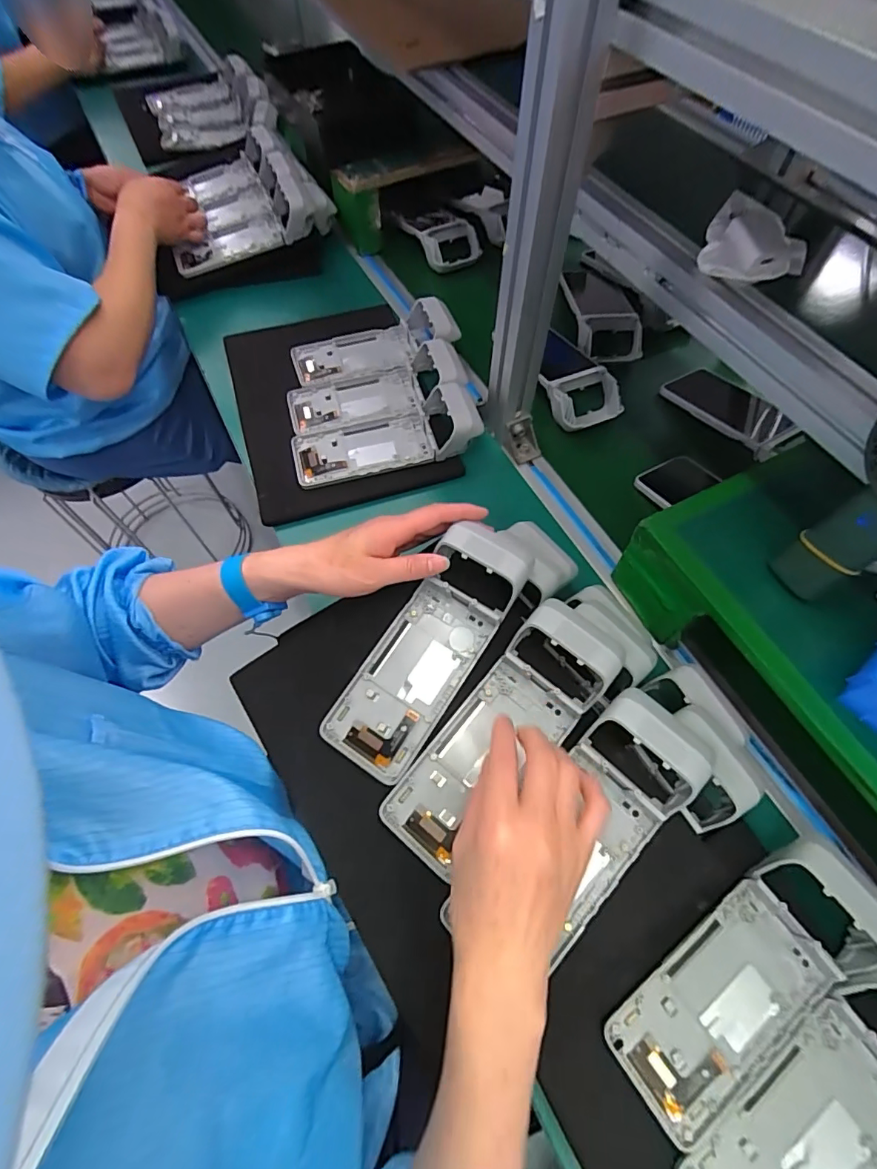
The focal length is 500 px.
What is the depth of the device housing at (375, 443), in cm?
61.2
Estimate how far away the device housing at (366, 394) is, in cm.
64.6
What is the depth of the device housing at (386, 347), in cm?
68.9
